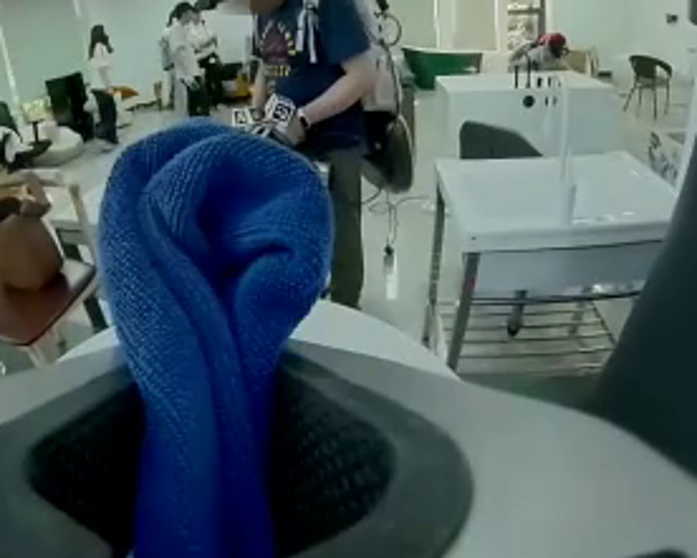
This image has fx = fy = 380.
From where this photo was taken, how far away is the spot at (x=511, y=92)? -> 114 in
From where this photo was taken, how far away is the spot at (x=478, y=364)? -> 53 in
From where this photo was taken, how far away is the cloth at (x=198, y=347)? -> 3 in
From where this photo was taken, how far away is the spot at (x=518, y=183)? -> 44 in
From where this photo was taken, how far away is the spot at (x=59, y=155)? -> 130 in
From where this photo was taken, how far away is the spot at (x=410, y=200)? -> 106 in
